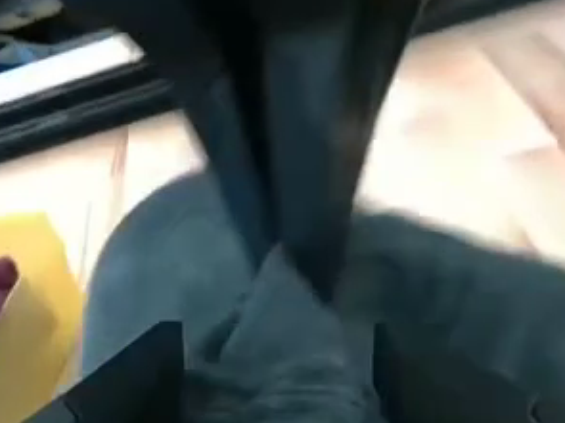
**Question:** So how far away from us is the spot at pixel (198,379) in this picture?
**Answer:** 11.0 cm

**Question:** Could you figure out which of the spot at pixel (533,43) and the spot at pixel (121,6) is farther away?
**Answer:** the spot at pixel (533,43)

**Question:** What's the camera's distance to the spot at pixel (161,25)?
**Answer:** 12.0 cm

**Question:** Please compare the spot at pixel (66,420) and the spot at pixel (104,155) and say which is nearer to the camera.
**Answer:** the spot at pixel (66,420)

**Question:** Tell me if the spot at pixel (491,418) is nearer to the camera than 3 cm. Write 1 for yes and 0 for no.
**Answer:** 0

